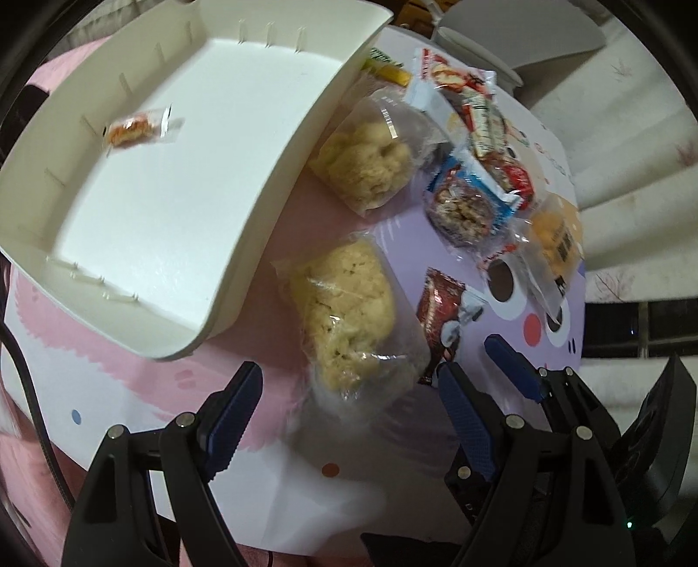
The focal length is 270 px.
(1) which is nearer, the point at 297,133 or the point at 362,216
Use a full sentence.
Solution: Measured from the camera, the closer of the point at 297,133 and the point at 362,216 is the point at 297,133.
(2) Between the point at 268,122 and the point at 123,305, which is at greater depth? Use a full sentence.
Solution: Between the point at 268,122 and the point at 123,305, the more distant from the lens is the point at 268,122.
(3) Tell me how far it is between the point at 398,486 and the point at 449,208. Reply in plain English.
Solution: Straight-line distance, the point at 398,486 to the point at 449,208: 0.219 m.
